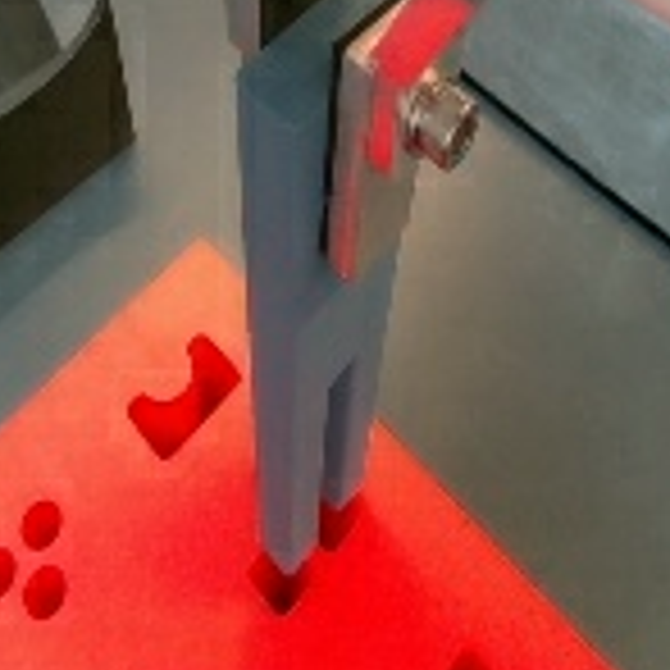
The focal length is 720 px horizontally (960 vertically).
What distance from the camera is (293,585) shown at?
0.265 m

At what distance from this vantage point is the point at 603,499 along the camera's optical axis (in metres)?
0.325

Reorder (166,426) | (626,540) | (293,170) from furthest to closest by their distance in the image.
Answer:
(626,540), (166,426), (293,170)

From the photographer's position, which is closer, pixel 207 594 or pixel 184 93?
pixel 207 594

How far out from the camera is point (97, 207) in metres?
0.390

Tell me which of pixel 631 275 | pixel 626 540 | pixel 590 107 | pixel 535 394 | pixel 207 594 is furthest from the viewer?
pixel 590 107

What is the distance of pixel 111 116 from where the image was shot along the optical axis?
0.393m

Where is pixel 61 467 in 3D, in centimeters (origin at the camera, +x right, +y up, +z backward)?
(-10.4, -3.8, -26.3)

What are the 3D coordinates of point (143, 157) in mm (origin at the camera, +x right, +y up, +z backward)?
(-112, 78, -409)

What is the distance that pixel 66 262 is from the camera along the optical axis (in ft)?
1.221

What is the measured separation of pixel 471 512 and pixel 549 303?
0.102 metres

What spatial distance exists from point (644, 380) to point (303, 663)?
0.208m

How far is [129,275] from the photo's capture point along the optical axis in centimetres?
37.0

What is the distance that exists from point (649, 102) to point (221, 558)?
29.2 centimetres

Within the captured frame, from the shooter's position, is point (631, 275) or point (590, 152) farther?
point (590, 152)

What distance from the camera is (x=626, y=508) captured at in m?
0.324

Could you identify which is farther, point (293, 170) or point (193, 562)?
point (193, 562)

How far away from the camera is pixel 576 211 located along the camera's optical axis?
403 millimetres

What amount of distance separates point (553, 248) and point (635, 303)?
1.79 inches

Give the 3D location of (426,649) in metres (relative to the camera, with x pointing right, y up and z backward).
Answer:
(0.030, -0.079, -0.241)

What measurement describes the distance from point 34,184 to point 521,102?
28.0cm

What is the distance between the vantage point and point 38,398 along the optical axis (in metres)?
0.275

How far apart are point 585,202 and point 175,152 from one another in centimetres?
23.3
